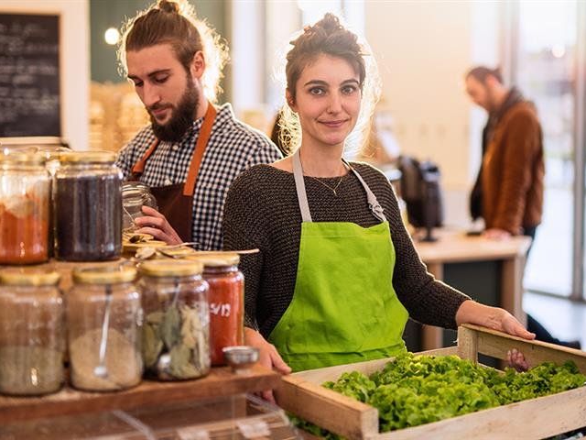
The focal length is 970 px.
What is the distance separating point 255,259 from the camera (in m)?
2.33

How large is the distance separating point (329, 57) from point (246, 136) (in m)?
0.62

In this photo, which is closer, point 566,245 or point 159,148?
point 159,148

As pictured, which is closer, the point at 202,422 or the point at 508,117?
the point at 202,422

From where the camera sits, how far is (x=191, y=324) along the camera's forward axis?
1.56m

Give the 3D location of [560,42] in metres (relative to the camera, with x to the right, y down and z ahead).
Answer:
(2.36, -1.56, 8.64)

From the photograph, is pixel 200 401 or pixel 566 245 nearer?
pixel 200 401

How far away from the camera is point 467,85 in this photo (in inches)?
271

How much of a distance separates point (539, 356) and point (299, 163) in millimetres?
743

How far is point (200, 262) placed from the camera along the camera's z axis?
1.62 metres

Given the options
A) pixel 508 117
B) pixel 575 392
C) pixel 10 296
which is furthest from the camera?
pixel 508 117

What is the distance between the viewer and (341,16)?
2593 millimetres

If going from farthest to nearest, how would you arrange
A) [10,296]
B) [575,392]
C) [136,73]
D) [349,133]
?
[136,73], [349,133], [575,392], [10,296]

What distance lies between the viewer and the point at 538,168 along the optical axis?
6.46 metres

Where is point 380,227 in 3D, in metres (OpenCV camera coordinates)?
(0.22, 0.02, 2.49)

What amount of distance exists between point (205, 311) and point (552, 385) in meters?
0.89

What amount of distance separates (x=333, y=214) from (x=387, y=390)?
0.62 metres

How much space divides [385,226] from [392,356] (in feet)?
1.08

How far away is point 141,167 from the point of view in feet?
10.4

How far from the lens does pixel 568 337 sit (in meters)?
6.95

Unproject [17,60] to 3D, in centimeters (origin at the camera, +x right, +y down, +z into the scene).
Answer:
(-182, -105, 641)

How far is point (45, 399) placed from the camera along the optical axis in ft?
4.76

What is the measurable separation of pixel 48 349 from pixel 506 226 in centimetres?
504
